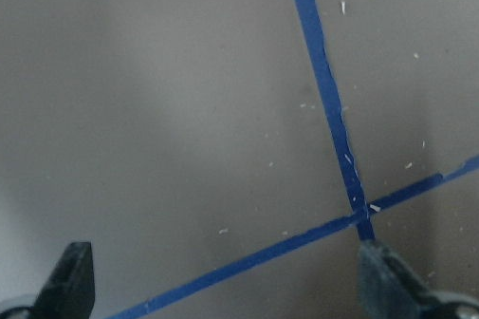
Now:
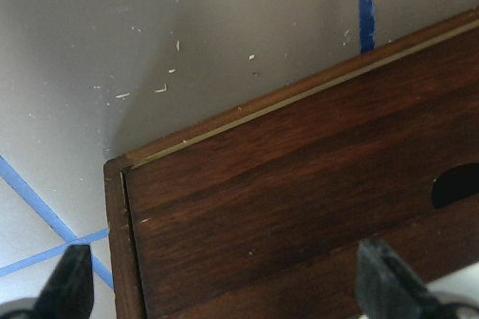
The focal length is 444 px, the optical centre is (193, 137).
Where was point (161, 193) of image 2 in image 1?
out of view
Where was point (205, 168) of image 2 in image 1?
out of view
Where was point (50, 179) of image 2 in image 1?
out of view
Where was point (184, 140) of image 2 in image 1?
out of view
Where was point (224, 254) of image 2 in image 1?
out of view
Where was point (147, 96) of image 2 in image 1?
out of view
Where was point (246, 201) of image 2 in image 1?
out of view
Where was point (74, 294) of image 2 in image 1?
on the gripper
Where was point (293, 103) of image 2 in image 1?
out of view
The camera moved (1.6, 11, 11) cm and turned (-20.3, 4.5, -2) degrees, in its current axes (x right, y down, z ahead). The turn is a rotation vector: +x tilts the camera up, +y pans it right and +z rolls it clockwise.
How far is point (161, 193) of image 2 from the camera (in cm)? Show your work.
Same point in image 1: out of view, so can't triangulate
Estimated depth ~ 25.4 cm
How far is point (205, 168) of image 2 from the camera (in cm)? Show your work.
Same point in image 1: out of view, so can't triangulate
Estimated depth ~ 25.6 cm
